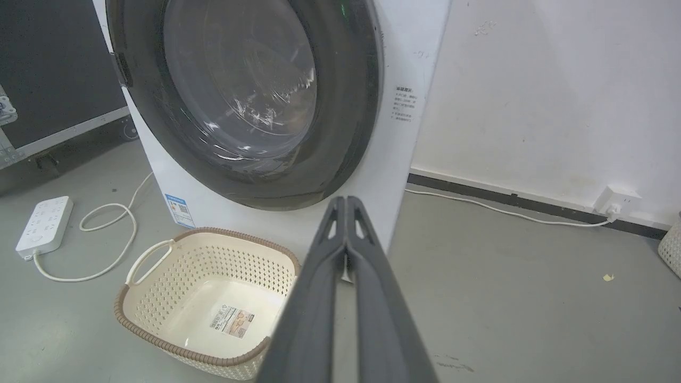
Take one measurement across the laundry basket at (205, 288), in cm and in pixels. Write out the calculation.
Real size ~ 25.6 cm
Endpoints: (177, 358), (229, 231)
Size in pixels = sqrt((229 - 177)**2 + (358 - 231)**2) = 137 px
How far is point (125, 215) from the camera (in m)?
0.821
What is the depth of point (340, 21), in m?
0.299
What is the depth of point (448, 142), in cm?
90.8
